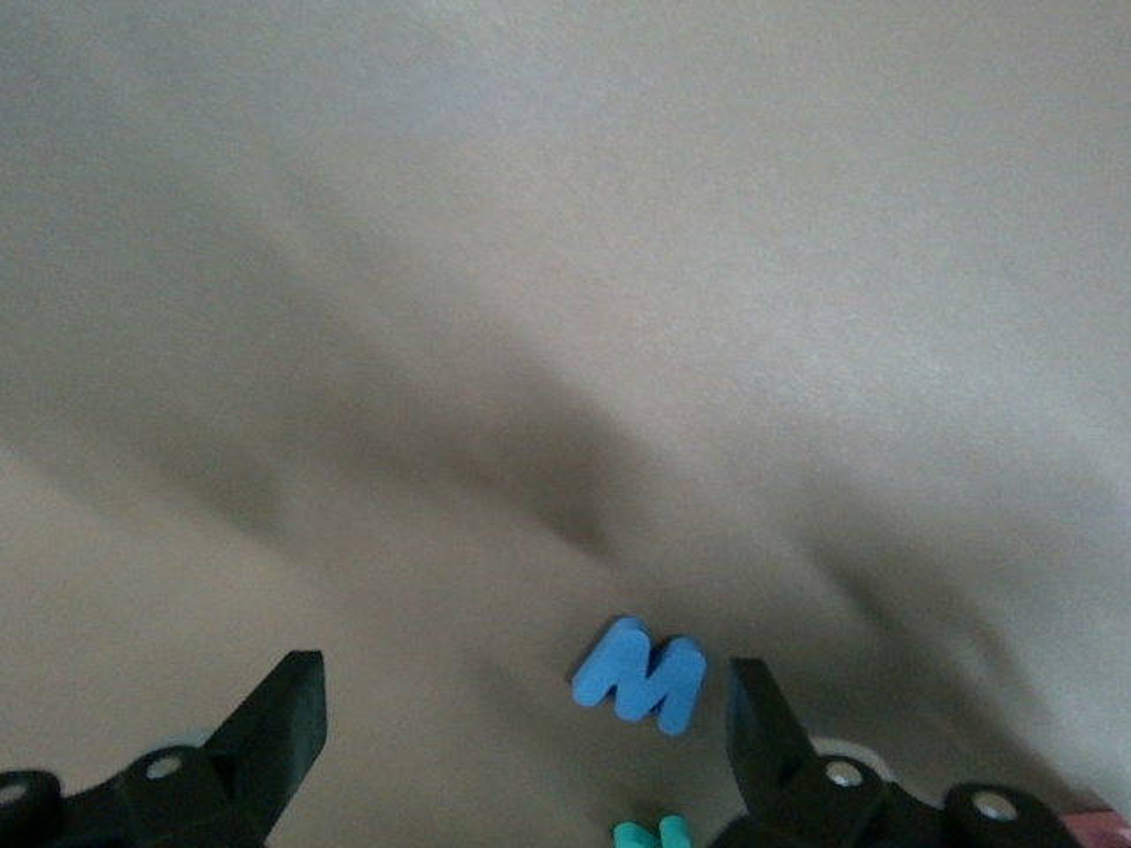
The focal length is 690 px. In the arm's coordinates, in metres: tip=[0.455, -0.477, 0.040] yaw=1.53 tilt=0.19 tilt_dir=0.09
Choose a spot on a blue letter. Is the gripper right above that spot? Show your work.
Blue letter: at (640, 672)
Where the gripper would land: (533, 590)
Gap right in the image: about 0.032 m
Gap up in the image: about -0.026 m
Image right, in the arm's axes = (cos(yaw), sin(yaw)) = (cos(1.53), sin(1.53)) = (0.041, 0.999)
Image up, in the arm's axes = (-sin(yaw), cos(yaw)) = (-0.999, 0.041)
Move = gap right * image right + gap up * image up = 0.032 * (0.041, 0.999) + (-0.026) * (-0.999, 0.041) = (0.027, 0.031) m
New position = tip + move = (0.455, -0.477) + (0.027, 0.031) = (0.482, -0.446) m
Length of the move = sqrt(0.027^2 + 0.031^2) = 0.041 m
Lined up (within 0.02 m)? 0.041 >= 0.02, so no
